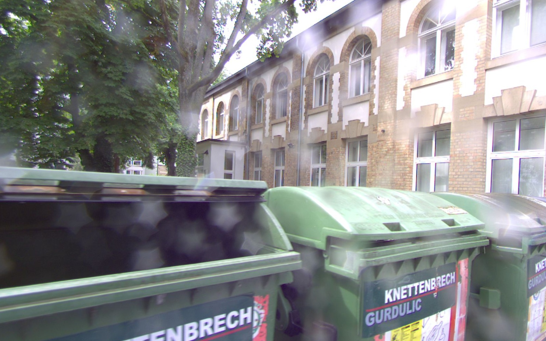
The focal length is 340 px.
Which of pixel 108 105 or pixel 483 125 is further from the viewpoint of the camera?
pixel 108 105

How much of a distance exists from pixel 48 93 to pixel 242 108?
29.6 feet

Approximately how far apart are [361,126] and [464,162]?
149 inches

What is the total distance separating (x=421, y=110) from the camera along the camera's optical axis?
9743mm

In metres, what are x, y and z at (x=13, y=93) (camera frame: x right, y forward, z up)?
(-9.62, 12.88, 2.74)

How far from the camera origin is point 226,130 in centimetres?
2121

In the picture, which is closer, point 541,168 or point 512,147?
point 541,168

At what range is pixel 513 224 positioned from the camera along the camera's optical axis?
7.00ft

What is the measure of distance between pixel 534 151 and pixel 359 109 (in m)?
5.28

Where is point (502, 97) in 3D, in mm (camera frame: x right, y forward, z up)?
(5329, 7988, 1614)

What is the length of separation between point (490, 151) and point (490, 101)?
1.17 metres

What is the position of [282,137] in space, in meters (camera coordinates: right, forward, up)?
(0.43, 15.89, 1.44)

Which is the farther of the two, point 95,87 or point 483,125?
point 95,87

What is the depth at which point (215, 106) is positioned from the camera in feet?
75.8

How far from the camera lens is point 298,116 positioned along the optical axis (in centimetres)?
1471

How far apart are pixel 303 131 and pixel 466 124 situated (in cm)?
688

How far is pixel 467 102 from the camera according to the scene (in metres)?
8.72

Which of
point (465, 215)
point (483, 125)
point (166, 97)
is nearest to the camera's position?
point (465, 215)

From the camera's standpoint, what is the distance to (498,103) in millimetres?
8044

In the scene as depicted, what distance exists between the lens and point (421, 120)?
9802mm

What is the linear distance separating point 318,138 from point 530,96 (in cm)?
752

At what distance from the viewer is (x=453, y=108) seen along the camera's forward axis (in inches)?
355

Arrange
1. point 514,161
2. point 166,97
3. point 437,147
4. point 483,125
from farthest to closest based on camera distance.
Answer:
point 166,97, point 437,147, point 483,125, point 514,161
